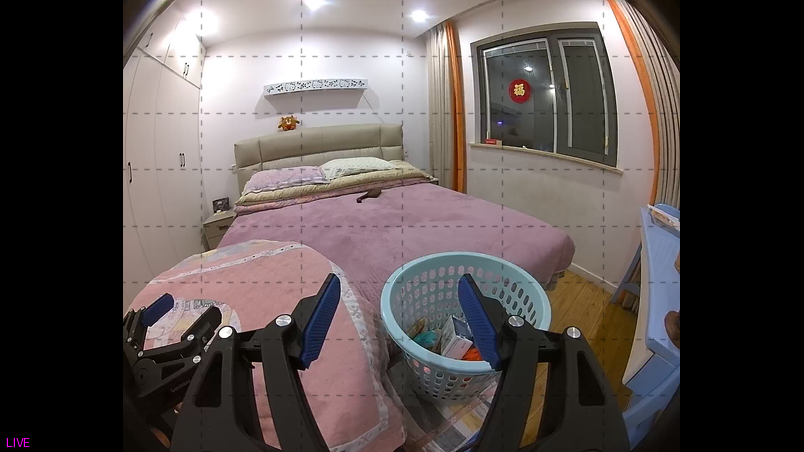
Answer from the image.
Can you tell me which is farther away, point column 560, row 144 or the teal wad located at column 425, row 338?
Point column 560, row 144

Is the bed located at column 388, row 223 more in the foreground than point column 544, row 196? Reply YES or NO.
YES

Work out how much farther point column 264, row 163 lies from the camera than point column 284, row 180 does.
0.251 metres

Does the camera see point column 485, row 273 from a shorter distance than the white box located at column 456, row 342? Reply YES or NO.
NO

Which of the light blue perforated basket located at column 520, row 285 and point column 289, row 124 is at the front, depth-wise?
The light blue perforated basket located at column 520, row 285

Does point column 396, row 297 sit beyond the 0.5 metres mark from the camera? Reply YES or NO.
NO

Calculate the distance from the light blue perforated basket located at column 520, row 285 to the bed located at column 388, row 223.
0.798 metres

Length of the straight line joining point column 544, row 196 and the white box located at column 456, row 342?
1.724 metres

